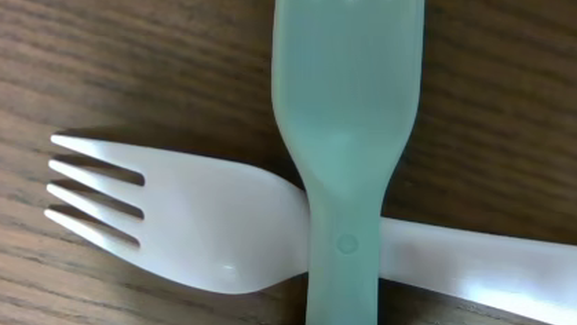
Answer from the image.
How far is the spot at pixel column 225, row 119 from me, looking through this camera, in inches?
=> It's about 3.5 in away.
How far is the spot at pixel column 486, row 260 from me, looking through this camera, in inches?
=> It's about 3.3 in away.
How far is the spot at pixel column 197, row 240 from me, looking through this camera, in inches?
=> It's about 3.4 in away.
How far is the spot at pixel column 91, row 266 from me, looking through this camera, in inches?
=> It's about 3.9 in away.
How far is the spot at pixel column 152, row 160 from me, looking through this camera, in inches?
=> It's about 3.4 in away.
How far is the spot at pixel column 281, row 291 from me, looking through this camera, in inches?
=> It's about 3.7 in away.
